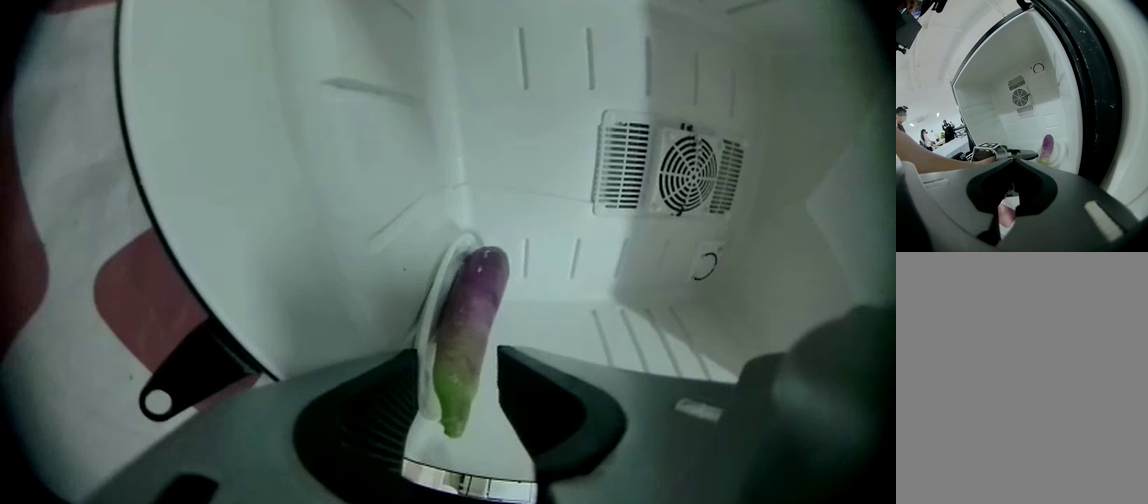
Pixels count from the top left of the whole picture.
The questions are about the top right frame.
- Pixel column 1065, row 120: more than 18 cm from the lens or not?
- Yes
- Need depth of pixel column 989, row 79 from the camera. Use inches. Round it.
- 12 in
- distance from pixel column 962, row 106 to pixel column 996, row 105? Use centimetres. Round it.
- 20 cm
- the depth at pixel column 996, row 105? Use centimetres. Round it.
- 43 cm
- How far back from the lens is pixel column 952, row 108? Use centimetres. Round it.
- 329 cm
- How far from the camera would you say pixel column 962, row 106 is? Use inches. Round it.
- 11 in
